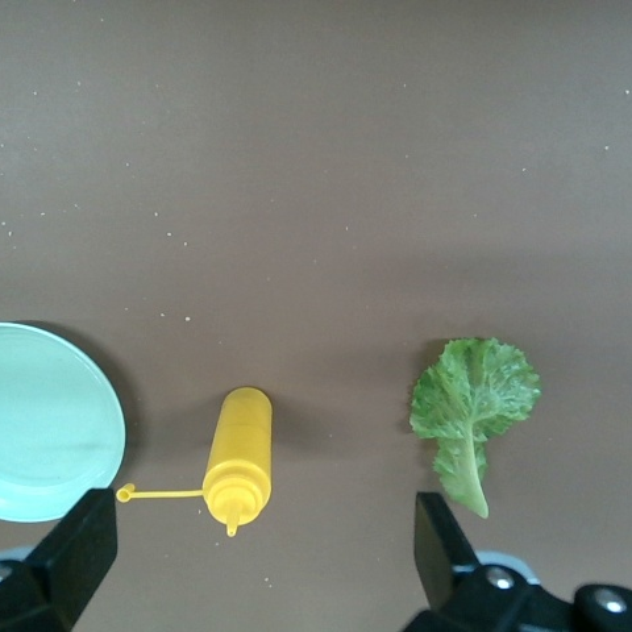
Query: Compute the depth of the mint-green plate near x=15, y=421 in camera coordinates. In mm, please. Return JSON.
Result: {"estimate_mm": 478}
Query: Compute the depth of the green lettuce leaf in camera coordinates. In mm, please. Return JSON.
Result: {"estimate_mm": 466}
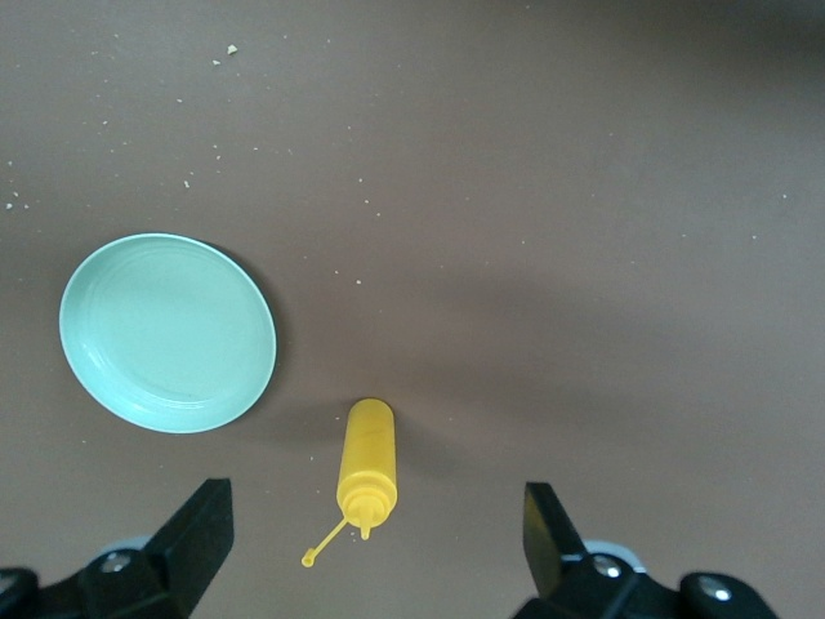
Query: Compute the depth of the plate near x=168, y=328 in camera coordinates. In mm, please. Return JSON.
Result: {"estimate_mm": 483}
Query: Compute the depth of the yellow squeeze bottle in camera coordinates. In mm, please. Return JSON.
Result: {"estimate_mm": 382}
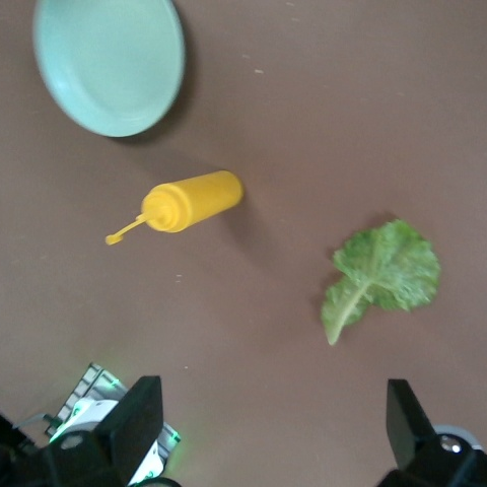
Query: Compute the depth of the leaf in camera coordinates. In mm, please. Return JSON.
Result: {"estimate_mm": 456}
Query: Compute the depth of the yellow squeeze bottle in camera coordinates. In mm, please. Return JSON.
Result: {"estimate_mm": 362}
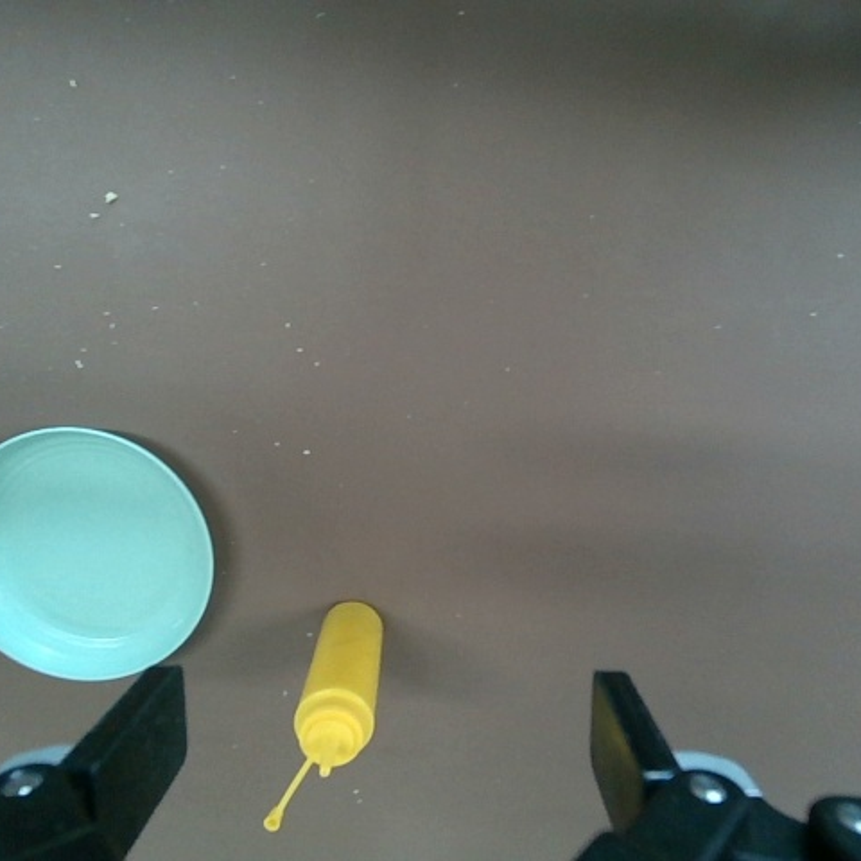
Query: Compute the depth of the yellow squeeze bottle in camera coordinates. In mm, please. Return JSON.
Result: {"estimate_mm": 404}
